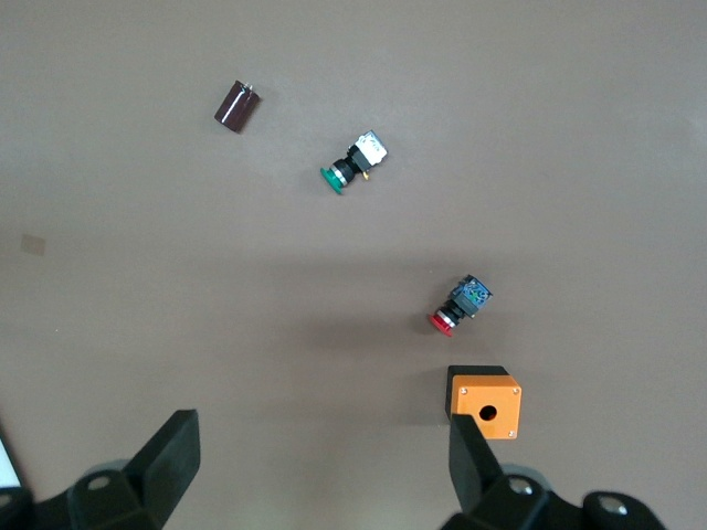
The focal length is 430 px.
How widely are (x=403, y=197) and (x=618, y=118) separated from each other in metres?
0.28

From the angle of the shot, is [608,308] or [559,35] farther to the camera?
[608,308]

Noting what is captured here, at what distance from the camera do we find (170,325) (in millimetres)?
566

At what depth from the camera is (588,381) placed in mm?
584

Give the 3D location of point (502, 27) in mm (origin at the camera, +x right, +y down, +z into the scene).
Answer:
(170, -280, 495)

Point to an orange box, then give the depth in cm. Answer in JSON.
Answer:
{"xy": [486, 403], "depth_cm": 52.3}

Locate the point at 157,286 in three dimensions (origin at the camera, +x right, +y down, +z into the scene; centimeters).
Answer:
(-26.0, 2.6, 55.6)

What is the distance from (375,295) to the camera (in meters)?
0.56

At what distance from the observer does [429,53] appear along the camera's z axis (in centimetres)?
50.1

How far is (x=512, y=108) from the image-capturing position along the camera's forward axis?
0.51 metres

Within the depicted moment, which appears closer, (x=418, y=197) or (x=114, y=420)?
(x=418, y=197)

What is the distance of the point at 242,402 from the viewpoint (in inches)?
23.16

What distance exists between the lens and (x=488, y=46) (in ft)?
1.64

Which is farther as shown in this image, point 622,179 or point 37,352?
point 37,352

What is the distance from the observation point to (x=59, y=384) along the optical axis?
58.2 centimetres

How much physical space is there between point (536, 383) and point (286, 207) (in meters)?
0.41

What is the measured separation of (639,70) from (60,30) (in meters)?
0.68

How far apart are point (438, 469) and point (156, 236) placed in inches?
19.75
